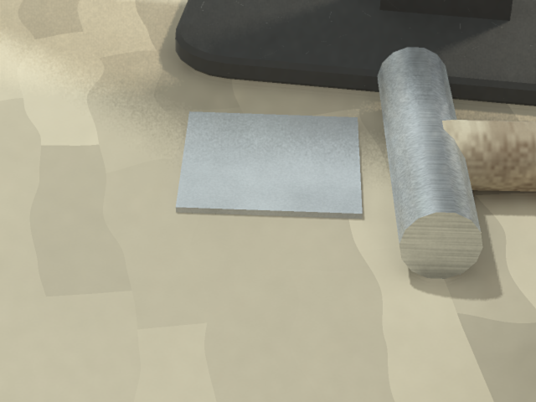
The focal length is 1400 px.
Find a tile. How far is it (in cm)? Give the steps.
Position in the image: (270, 166)
Opposite edges: (181, 161), (359, 168)
Apparent span = √((359 − 181)² + (168 − 161)²) = 178 px
Physical span ≈ 6.4 cm
Distance = focal length × physical span ÷ apparent span = 1400 × 6.4 ÷ 178 = 50.3 cm
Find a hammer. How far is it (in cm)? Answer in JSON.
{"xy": [444, 163], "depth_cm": 46.7}
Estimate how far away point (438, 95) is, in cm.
50.7
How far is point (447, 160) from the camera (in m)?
0.470
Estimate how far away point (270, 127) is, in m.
0.530
